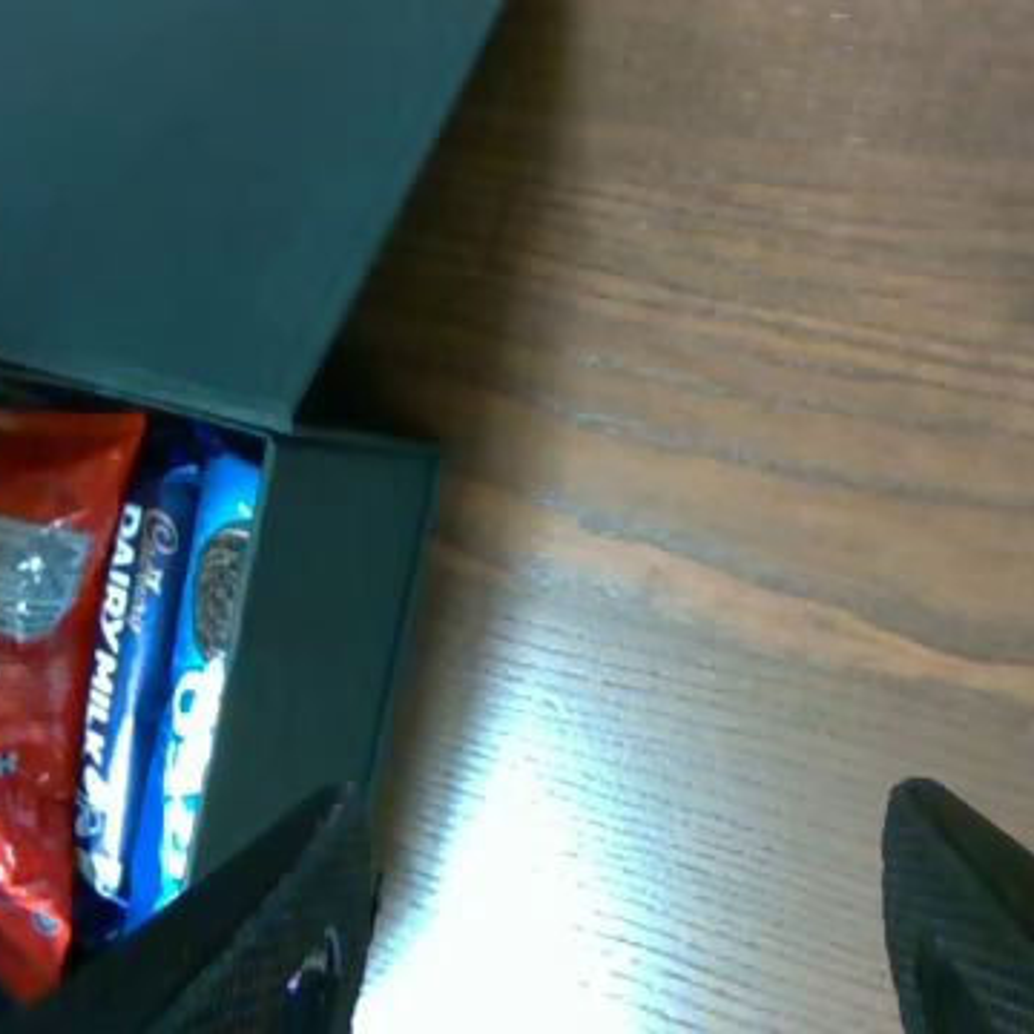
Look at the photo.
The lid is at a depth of 21.8 centimeters.
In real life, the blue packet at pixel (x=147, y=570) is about 13.6 centimeters long.
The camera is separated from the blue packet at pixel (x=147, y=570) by 24.4 centimeters.
